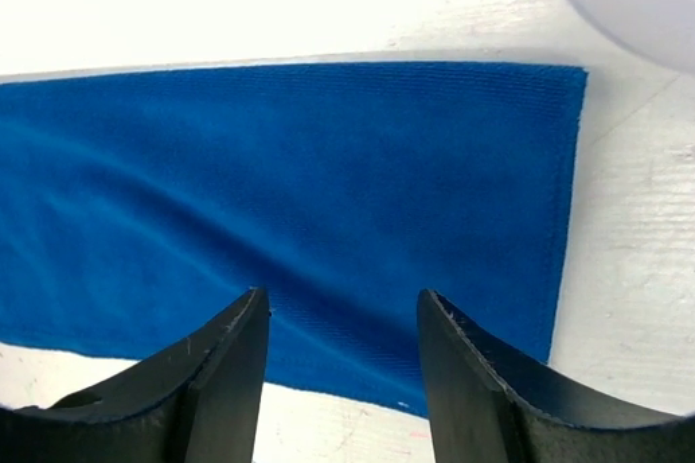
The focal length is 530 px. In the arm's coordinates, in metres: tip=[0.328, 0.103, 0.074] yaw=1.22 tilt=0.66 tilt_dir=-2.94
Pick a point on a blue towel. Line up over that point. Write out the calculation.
Blue towel: pixel (92, 216)
Where the gripper would land: (403, 238)
Error right in the image ≈ -0.157 m
Error up in the image ≈ -0.008 m (measured parallel to the ground, though from here the point appears above the landing spot)
Image right, in the arm's axes = (cos(yaw), sin(yaw)) = (cos(1.22), sin(1.22)) = (0.344, 0.939)
Image up, in the arm's axes = (-sin(yaw), cos(yaw)) = (-0.939, 0.344)
Move = error right × image right + error up × image up = -0.157 × (0.344, 0.939) + (-0.008) × (-0.939, 0.344) = (-0.046, -0.150) m
Goal = tip + move = (0.328, 0.103) + (-0.046, -0.150) = (0.282, -0.047) m
Length of the move = √((-0.046)² + (-0.150)²) = 0.157 m
Lined up before the move (within 0.02 m)? 0.157 ≥ 0.02, so no
